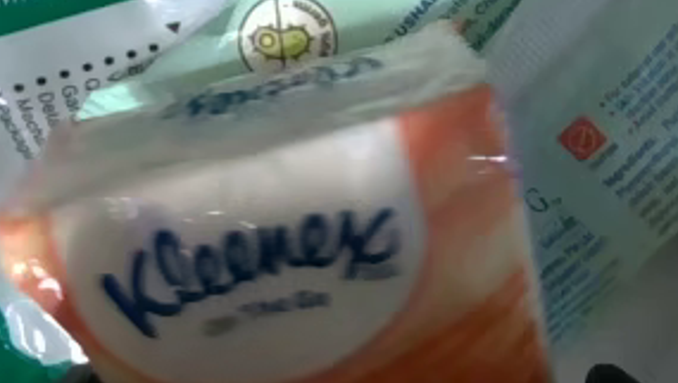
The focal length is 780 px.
> How far away from the viewer does pixel <191, 274> sit? (in meters)
0.075
> What's the as-the-crow-flies distance from pixel <86, 201> to pixel <124, 279>? (in meters)
0.008
> closest to cam between pixel <369, 139> and pixel <86, 63>?
pixel <369, 139>
> What distance is pixel <629, 220> from the camera at? (in meters)
0.121
> What is the true 3D distance from pixel <239, 124> to pixel <629, 220>? (in meters)
0.070
> Range to pixel <239, 124>? (in meters)
0.080
> Is pixel <86, 201> less than 0.1 m out from the lens? Write 1 for yes and 0 for no.
1
> Could you estimate how far pixel <124, 279> is from the camera? (in meters)
0.075
